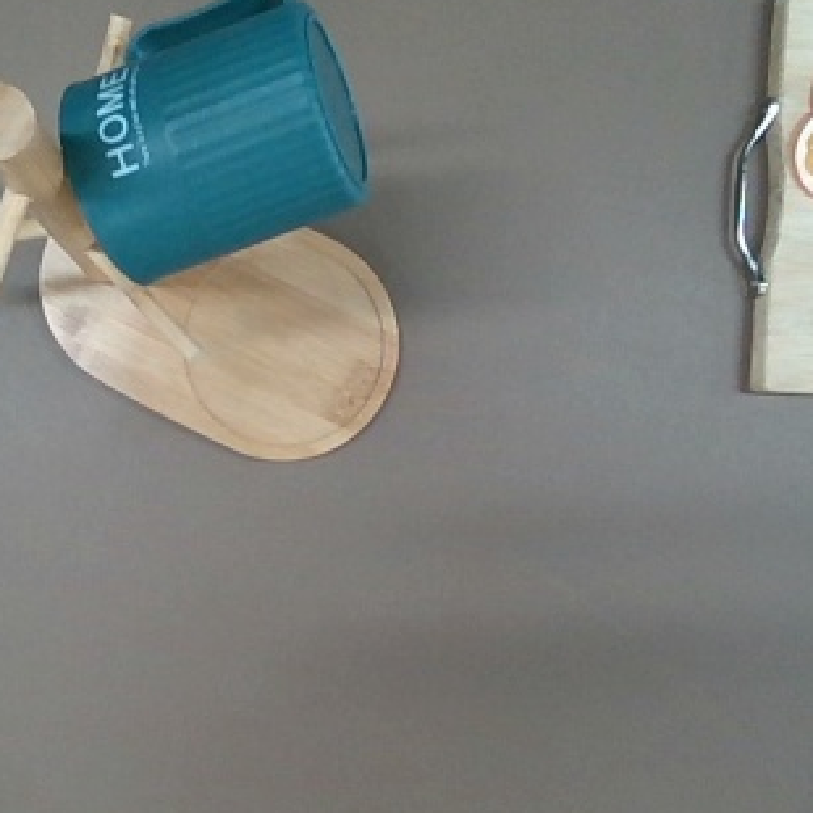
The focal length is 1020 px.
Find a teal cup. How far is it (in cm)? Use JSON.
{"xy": [213, 145], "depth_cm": 36.0}
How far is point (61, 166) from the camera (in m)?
0.364
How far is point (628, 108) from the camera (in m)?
0.613
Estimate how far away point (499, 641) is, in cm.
63.9
